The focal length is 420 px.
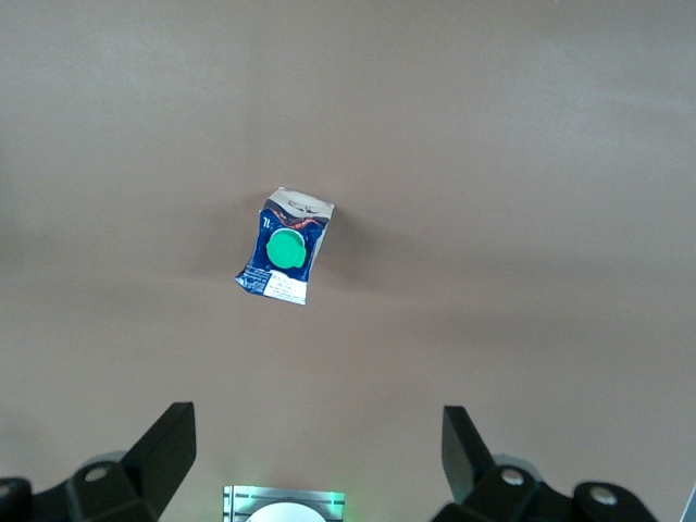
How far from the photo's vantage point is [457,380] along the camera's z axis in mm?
627

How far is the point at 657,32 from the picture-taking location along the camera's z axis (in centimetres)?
49.6

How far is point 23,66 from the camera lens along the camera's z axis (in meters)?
0.497

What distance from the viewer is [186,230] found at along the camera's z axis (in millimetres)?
556

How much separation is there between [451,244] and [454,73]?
8.39 inches

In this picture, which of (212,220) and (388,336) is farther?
(388,336)

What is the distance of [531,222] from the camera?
0.560 m

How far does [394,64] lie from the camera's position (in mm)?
502

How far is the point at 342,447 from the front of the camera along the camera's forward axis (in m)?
0.657

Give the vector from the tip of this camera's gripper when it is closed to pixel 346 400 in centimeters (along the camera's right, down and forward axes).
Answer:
(0.4, 14.8, 47.0)

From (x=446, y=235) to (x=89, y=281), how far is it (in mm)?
491

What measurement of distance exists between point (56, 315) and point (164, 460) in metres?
0.586

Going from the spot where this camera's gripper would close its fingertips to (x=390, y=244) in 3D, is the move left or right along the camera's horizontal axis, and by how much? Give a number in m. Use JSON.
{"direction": "right", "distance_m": 0.065}

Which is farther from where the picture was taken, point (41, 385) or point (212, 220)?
point (41, 385)

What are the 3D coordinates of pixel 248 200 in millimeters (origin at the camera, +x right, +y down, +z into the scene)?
(-133, -81, 546)

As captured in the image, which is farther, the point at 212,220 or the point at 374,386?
the point at 374,386

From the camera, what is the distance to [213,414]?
0.637 m

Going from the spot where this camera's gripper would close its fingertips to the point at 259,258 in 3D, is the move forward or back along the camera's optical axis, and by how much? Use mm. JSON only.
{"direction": "forward", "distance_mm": 208}

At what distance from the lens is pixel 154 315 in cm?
59.0

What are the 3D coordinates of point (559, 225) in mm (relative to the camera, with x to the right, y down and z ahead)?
(280, -50, 562)

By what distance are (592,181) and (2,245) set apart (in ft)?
2.577

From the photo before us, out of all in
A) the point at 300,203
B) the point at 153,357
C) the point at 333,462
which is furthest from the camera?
the point at 333,462

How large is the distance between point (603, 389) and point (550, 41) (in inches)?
19.67

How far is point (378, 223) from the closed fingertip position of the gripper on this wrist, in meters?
0.412

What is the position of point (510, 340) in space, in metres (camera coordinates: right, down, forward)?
(0.232, 0.114, 0.610)

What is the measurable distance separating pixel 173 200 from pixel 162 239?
56 millimetres

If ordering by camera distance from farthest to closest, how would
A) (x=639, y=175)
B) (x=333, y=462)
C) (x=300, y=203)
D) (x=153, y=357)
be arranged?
(x=333, y=462) → (x=153, y=357) → (x=639, y=175) → (x=300, y=203)
